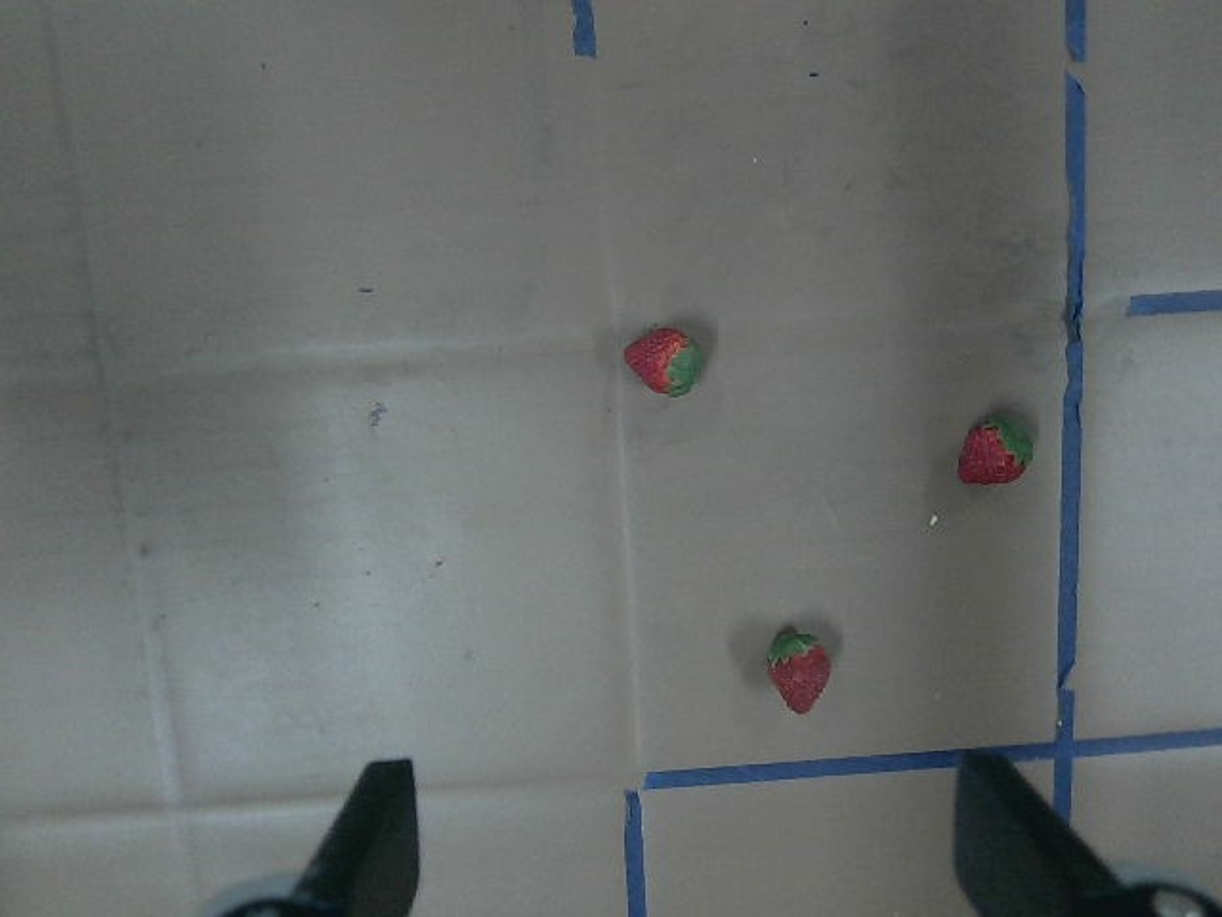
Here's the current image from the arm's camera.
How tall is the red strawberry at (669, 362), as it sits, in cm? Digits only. 2.7
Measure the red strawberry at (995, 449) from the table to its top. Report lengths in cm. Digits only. 2.9
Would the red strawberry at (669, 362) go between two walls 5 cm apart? yes
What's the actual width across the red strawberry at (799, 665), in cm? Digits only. 3.2
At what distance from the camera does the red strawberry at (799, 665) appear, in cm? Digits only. 45.2
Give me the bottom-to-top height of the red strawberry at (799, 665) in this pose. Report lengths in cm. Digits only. 2.2
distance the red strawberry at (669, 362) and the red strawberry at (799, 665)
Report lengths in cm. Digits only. 16.9
